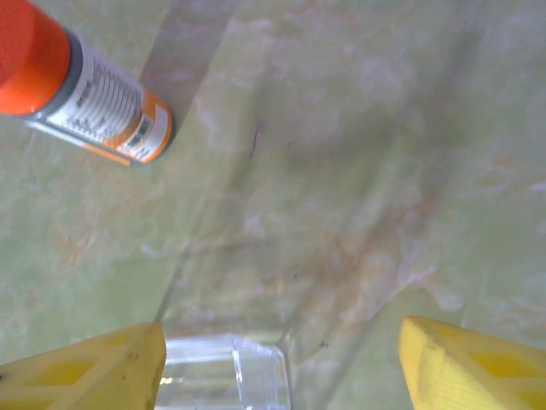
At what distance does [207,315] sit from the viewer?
0.212 metres

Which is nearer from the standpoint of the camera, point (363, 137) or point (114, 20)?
point (363, 137)

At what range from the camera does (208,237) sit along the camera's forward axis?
0.722 ft

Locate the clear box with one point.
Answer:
(222,376)

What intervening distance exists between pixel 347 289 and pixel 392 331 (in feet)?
0.105

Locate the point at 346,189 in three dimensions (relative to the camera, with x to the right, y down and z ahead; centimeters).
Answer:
(4.3, -1.0, 19.9)

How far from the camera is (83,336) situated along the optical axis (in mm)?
236

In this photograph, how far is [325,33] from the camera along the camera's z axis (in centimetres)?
21.9

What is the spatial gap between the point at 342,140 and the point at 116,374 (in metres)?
0.172

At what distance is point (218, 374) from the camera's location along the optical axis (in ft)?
0.668

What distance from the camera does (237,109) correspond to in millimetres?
229

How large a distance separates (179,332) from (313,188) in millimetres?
127

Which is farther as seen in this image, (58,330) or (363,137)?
(58,330)

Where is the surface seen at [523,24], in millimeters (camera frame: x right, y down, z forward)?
(140, -102, 185)

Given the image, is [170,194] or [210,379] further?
[170,194]

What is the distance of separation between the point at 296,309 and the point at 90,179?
18.6 cm

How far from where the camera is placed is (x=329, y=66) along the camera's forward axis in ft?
0.703

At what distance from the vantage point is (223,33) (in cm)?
24.2
